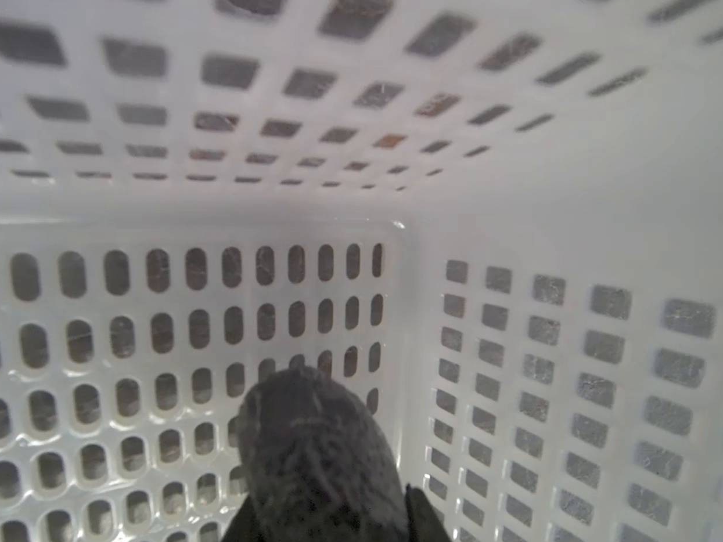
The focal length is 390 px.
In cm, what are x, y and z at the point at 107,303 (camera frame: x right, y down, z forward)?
(-6.5, 0.8, 9.5)

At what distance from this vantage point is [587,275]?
90 millimetres

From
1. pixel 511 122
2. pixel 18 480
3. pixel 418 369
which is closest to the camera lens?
pixel 511 122

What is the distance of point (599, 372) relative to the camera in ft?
0.295

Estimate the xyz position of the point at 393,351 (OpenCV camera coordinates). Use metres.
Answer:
(0.011, 0.027, 0.136)

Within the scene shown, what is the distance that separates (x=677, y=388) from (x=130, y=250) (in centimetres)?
12.4

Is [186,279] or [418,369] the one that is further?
[418,369]

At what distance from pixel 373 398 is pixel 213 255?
0.073 metres

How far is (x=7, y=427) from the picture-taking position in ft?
0.293

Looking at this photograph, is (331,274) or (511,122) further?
(331,274)

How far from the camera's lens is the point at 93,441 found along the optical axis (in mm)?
98

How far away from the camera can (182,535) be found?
0.119m

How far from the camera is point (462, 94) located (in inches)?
2.36

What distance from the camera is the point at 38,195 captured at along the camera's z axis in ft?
0.276

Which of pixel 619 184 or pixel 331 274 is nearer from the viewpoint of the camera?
pixel 619 184

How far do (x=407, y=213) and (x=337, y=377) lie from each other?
0.182 feet

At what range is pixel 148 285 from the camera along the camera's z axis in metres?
0.099

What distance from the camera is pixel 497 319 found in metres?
0.109

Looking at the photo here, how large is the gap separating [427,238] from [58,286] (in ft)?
0.330

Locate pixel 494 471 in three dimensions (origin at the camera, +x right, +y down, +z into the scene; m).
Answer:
(0.039, 0.056, 0.116)

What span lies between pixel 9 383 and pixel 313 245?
84mm

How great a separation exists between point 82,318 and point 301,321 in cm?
5.9

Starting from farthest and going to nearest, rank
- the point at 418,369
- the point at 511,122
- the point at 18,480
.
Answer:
the point at 418,369 > the point at 18,480 > the point at 511,122
